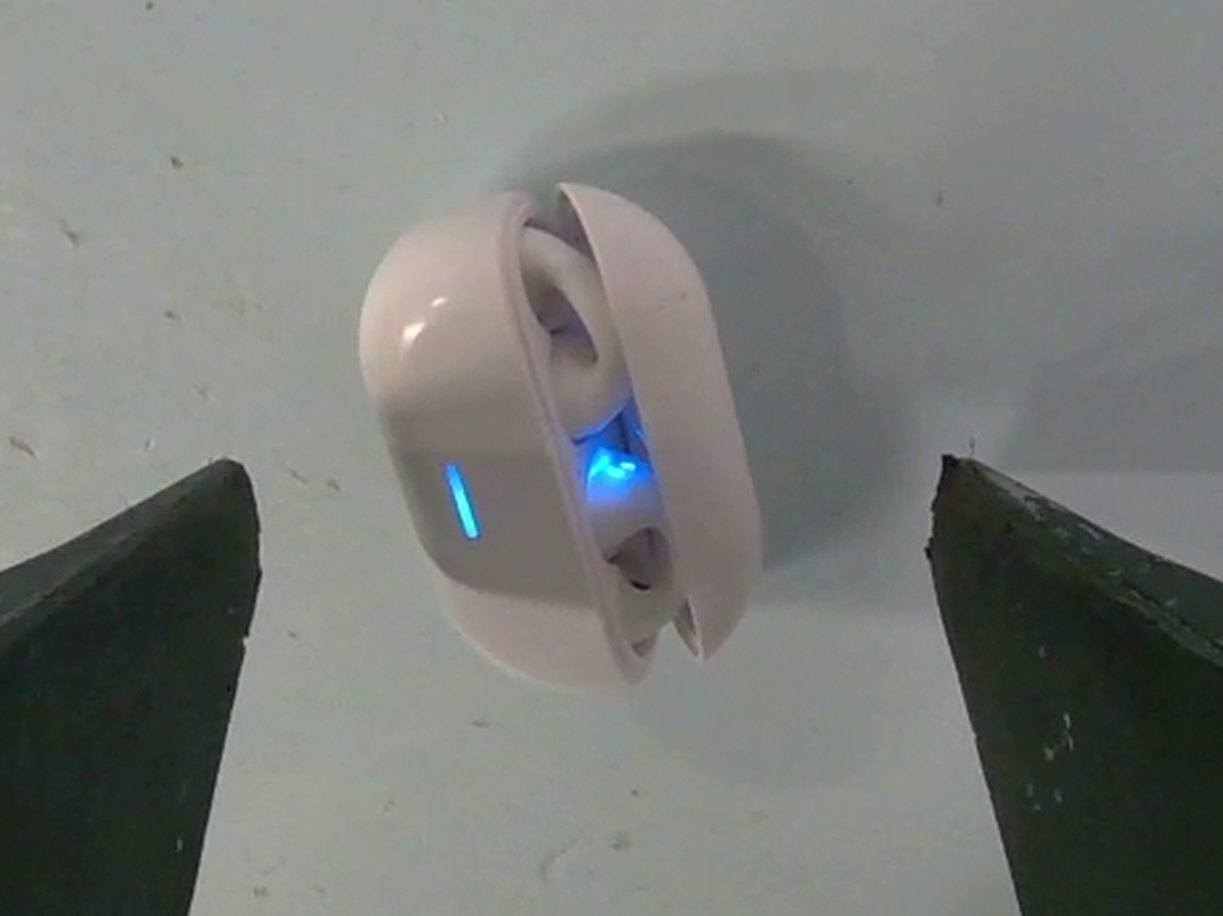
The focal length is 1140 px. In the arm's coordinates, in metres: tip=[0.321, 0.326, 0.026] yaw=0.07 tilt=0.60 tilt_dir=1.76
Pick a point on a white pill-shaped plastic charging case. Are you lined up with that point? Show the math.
White pill-shaped plastic charging case: pixel (543, 369)
Where the gripper would land if it went straight down: (593, 484)
Gap right in the image ≈ -0.005 m
Gap up in the image ≈ 0.020 m
Image right, in the arm's axes = (cos(yaw), sin(yaw)) = (cos(0.07), sin(0.07)) = (0.998, 0.070)
Image up, in the arm's axes = (-sin(yaw), cos(yaw)) = (-0.070, 0.998)
Move = gap right × image right + gap up × image up = -0.005 × (0.998, 0.070) + 0.020 × (-0.070, 0.998) = (-0.006, 0.020) m
New position = tip + move = (0.321, 0.326) + (-0.006, 0.020) = (0.315, 0.346) m
Distance to move = √((-0.006)² + 0.020²) = 0.021 m
Lined up (within 0.02 m)? 0.021 ≥ 0.02, so no
